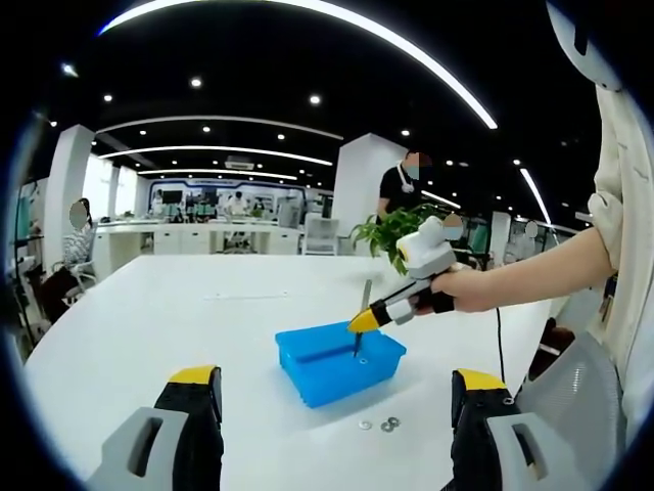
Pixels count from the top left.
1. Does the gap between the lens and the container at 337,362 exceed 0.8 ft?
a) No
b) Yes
b
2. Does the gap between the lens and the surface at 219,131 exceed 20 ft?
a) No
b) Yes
a
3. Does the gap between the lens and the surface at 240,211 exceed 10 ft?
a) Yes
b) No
a
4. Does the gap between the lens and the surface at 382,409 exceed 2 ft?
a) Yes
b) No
b
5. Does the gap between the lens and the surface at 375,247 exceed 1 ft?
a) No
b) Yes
b
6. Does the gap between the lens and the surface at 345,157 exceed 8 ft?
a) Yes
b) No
a
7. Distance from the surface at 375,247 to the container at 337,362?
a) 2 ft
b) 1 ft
a
